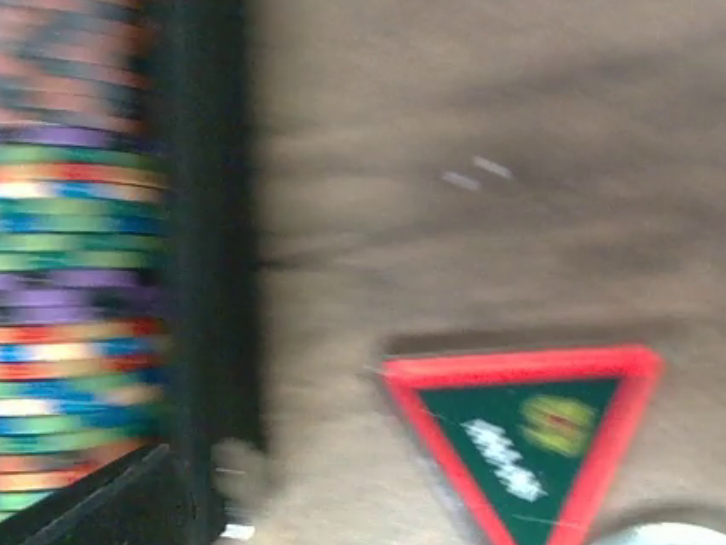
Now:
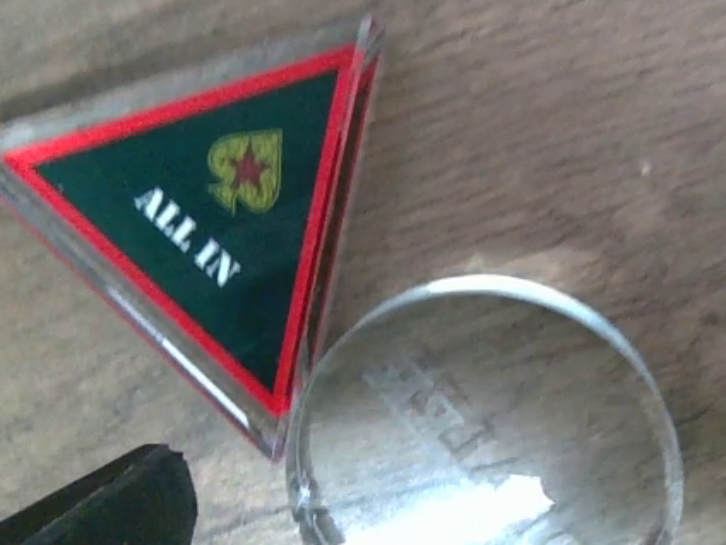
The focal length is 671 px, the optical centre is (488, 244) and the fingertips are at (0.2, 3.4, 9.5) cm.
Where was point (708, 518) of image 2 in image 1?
out of view
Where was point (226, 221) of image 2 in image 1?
[532, 454]
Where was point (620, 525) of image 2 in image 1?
out of view
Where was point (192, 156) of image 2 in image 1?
[515, 404]
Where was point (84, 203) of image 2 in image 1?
[438, 420]
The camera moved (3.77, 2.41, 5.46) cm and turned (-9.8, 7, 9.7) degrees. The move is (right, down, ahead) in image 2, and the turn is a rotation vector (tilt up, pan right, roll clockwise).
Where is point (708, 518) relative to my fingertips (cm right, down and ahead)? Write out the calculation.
Match in image 1: out of view, so can't triangulate
Depth ≈ 10.9 cm
Right of the camera = (x − centre x) × depth ÷ focal length = (708 − 488) × 10.9 ÷ 671 = 3.6 cm
Down from the camera = (y − centre y) × depth ÷ focal length = (518 − 244) × 10.9 ÷ 671 = 4.5 cm
From the fingertips = (right, down, depth) − fingertips = (3.6, 4.5, 10.9) − (0.2, 3.4, 9.5) = (3.4, 1.1, 1.4) cm
Between the fingers? maybe
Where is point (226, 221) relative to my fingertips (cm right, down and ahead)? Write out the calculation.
Match in image 1: (532, 454)
Lens distortion: small
Without the rotation = (532, 454) rotated by (9.8, -7, -9.7) degrees = (474, 330)
Shift in x = 474 − 226 = 248 px
Pixels from centre = 474 − 488 = -14 px
Depth = (focal length × move right − pixels from centre × move ahead) ÷ shift = (671 × 3.77 − (-14) × 5.46) ÷ 248 = (2529.67 − (-76.44)) ÷ 248 = 2606.11 ÷ 248 = 10.5 cm
Right of the camera = (x − centre x) × depth ÷ focal length = (226 − 488) × 10.5 ÷ 671 = -4.1 cm
Down from the camera = (y − centre y) × depth ÷ focal length = (221 − 244) × 10.5 ÷ 671 = -0.4 cm
From the fingertips = (right, down, depth) − fingertips = (-4.1, -0.4, 10.5) − (0.2, 3.4, 9.5) = (-4.3, -3.8, 1.0) cm
Between the fingers? no
